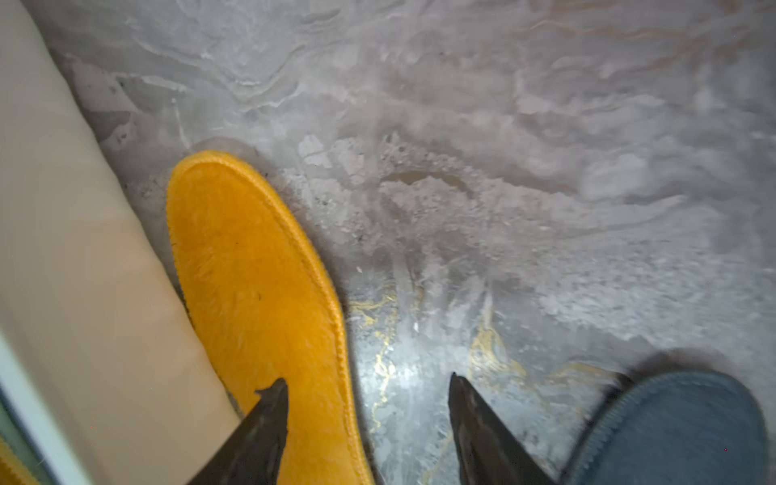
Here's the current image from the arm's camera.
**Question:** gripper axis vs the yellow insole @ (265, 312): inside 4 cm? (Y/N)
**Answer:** N

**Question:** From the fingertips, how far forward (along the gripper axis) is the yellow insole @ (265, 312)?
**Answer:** 41 mm

